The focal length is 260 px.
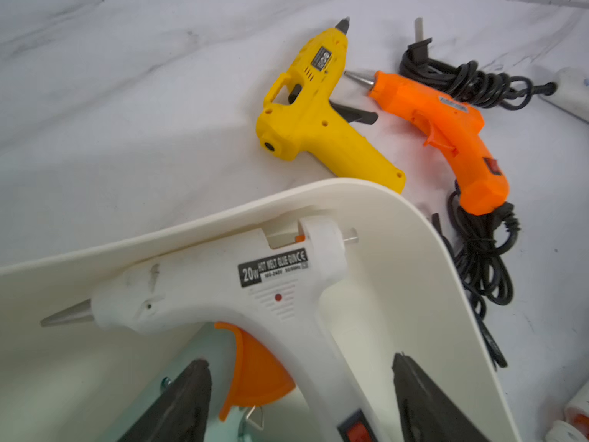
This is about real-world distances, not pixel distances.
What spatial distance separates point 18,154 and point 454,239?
295 millimetres

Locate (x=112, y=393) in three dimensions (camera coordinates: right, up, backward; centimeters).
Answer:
(-9.3, -8.3, -13.1)

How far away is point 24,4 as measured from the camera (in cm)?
15.7

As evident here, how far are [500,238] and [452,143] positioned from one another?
3.80 inches

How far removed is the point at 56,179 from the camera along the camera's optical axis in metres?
0.14

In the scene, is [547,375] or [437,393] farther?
[547,375]

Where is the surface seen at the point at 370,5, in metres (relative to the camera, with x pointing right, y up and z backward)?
(0.069, 0.184, -0.236)

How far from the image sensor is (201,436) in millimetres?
86

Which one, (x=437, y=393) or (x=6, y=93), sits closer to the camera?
(x=437, y=393)

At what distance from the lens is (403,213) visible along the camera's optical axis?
12.0 cm

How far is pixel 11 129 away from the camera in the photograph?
14.3cm

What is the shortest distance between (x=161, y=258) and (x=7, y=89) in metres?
0.14

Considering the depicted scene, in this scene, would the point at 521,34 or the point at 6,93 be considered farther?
the point at 521,34

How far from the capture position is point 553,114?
0.28 metres

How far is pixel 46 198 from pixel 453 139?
264 mm

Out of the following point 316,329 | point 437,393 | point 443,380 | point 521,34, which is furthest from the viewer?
point 521,34

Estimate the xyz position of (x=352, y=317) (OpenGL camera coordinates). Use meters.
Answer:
(0.040, -0.061, -0.174)

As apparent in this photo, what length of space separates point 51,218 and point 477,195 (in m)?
0.26

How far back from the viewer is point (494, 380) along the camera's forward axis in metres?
0.11

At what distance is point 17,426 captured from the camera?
0.392ft

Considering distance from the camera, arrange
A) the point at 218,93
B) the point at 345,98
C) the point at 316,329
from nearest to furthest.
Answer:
1. the point at 316,329
2. the point at 218,93
3. the point at 345,98

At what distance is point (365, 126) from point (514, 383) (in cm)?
22.1

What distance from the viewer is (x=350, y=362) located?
16.8 centimetres
